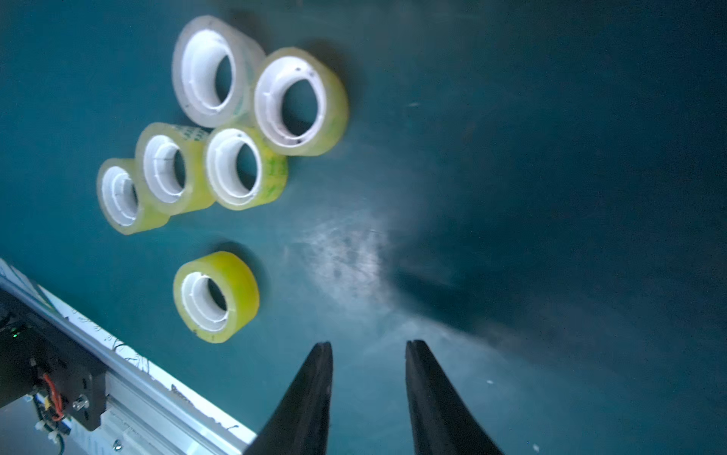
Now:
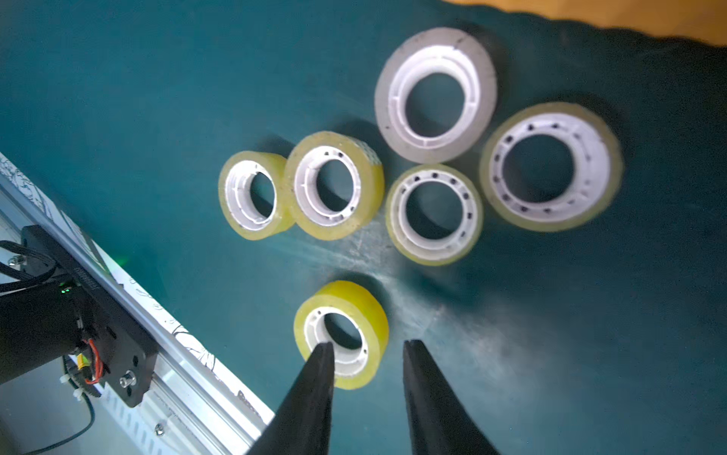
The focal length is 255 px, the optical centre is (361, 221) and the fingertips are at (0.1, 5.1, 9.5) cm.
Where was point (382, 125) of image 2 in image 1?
[183, 105]
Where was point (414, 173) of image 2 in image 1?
[214, 137]
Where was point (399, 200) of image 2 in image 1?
[213, 162]
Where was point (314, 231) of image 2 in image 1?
[166, 210]
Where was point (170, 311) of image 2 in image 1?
[107, 328]
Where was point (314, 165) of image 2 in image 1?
[162, 156]
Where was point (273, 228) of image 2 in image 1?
[141, 219]
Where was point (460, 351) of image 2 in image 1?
[307, 283]
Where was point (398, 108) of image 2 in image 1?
[194, 89]
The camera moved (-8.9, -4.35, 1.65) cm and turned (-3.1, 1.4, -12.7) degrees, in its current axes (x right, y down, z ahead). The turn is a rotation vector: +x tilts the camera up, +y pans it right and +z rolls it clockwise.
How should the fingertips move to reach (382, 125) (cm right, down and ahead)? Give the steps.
In image 1: (183, 105)
Lens distortion: small
Corrected for the turn = (183, 105) rotated by (3.1, -1.4, 12.7) degrees = (201, 47)
Parallax in x = 201 − 382 = -181 px
Pixels from centre = 201 − 361 = -160 px
Depth = (focal length × move right − pixels from centre × move ahead) / parallax = (255 × (-8.9) − (-160) × 1.65) / (-181) = (-2269.5 − (-264)) / (-181) = -2005.5 / (-181) = 11.1 cm
Right of the camera ≈ 0.9 cm
Down from the camera ≈ -3.9 cm
Offset = (right, down, depth) − fingertips = (0.9, -3.9, 11.1) − (0.1, 5.1, 9.5) = (0.8, -9.0, 1.6) cm
If I closed now, would that point be between the fingertips? no
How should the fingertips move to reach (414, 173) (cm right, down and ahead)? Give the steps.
In image 1: (214, 137)
Lens distortion: small
Corrected for the turn = (214, 137) rotated by (3.1, -1.4, 12.7) degrees = (227, 88)
Parallax in x = 227 − 414 = -187 px
Pixels from centre = 227 − 361 = -134 px
Depth = (focal length × move right − pixels from centre × move ahead) / parallax = (255 × (-8.9) − (-134) × 1.65) / (-187) = (-2269.5 − (-221.1)) / (-187) = -2048.4 / (-187) = 11.0 cm
Right of the camera ≈ 2.3 cm
Down from the camera ≈ -1.9 cm
Offset = (right, down, depth) − fingertips = (2.3, -1.9, 11.0) − (0.1, 5.1, 9.5) = (2.2, -7.0, 1.5) cm
If I closed now, would that point be between the fingertips? no
